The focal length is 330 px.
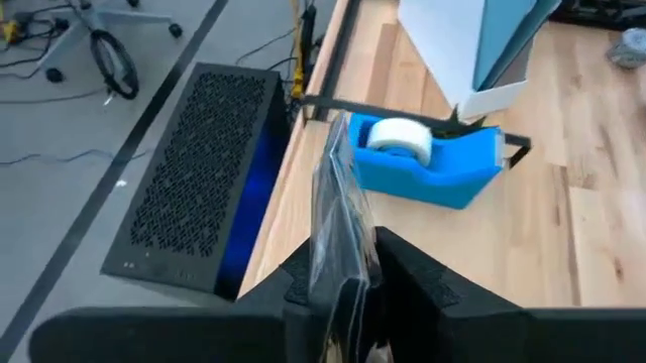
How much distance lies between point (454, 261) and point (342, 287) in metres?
0.231

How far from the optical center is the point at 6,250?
1259 millimetres

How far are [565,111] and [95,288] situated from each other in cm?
149.4

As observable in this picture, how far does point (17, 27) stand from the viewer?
1778 millimetres

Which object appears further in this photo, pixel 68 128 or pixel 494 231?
pixel 68 128

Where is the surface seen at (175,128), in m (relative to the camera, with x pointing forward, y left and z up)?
(0.817, 0.378, 0.141)

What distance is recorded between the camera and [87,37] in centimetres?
178.3

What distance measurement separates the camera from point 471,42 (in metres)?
0.430

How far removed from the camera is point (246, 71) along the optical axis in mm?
907

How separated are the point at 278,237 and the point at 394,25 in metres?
0.502

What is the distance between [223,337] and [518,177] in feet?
1.695

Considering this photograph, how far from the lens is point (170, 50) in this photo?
174.0 cm

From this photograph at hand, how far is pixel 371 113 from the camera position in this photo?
11.30 inches

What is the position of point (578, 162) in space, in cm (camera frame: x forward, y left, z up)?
(47.5, -37.2, 3.2)

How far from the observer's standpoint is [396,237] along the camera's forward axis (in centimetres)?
9.7

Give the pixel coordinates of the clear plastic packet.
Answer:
(338, 237)

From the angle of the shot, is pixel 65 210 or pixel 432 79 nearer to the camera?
pixel 432 79
